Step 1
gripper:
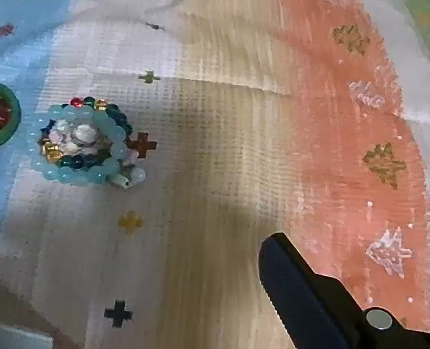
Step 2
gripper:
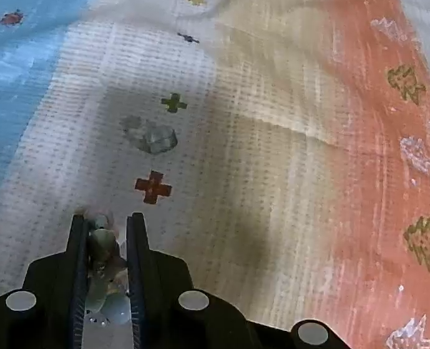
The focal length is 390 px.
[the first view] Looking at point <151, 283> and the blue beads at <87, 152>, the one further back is the blue beads at <87, 152>.
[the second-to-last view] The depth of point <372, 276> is 9.6 in.
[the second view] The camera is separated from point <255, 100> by 9.9 in.
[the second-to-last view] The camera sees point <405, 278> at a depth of 9.7 in.
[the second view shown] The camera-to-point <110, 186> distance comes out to 8.2 in.
